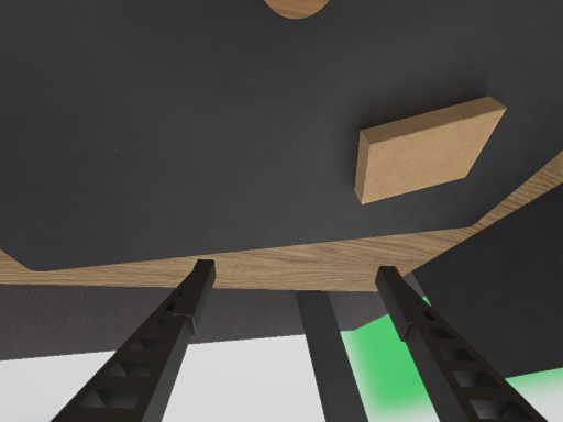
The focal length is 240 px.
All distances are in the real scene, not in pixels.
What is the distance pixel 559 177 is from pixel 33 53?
56.5cm

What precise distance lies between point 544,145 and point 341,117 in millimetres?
265

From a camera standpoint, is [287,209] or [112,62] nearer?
[112,62]

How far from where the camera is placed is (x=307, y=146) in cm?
21.6

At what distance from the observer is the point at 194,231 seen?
0.277 metres

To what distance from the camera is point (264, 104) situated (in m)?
0.180

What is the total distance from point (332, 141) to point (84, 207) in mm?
231

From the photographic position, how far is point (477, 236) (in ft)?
2.014

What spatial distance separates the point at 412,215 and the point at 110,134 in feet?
1.172

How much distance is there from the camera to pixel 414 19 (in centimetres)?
15.5

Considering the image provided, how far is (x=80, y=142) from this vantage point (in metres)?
0.175

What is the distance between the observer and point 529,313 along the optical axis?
512 millimetres

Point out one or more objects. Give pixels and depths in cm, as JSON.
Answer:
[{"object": "box", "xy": [423, 148], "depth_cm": 21.6}]

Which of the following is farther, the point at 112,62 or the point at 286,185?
the point at 286,185

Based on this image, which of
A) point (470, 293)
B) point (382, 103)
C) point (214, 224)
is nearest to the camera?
point (382, 103)

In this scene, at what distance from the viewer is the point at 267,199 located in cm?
26.0

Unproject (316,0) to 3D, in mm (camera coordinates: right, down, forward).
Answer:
(17, -104, 121)

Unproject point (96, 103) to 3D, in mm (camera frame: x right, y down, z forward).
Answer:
(-119, -69, 158)
